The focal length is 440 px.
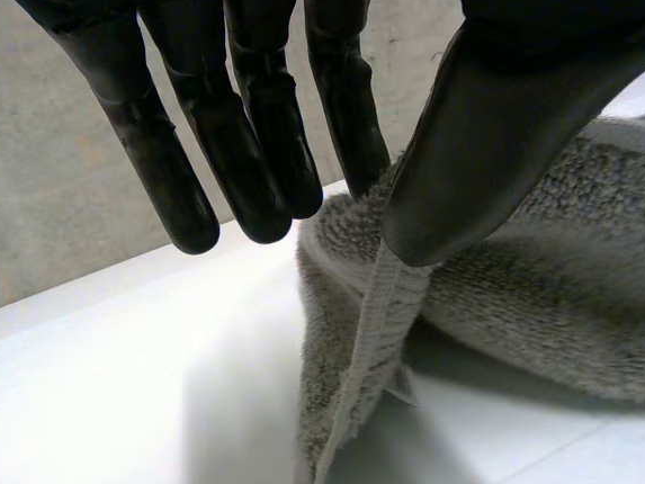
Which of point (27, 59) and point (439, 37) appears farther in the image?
point (439, 37)

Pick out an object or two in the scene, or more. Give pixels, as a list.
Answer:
- towel (552, 276)

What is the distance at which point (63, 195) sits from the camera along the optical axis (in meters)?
0.58

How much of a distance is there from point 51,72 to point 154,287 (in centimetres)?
30.3

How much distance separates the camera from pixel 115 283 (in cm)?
53.5

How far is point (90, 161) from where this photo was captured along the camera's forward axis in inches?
22.62

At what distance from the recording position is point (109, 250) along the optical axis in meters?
0.61

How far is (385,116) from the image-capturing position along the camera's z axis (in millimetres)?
668

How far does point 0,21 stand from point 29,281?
0.32 meters

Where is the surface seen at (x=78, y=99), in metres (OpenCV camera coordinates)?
(-0.306, -0.179, 0.554)

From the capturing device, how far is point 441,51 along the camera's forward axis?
66.8cm

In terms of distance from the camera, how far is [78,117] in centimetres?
55.8

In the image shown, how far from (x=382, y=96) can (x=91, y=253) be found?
47.0cm

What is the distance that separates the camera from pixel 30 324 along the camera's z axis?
480 mm

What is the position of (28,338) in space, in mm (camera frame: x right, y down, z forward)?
(-296, 97, 444)

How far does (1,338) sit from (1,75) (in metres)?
0.31
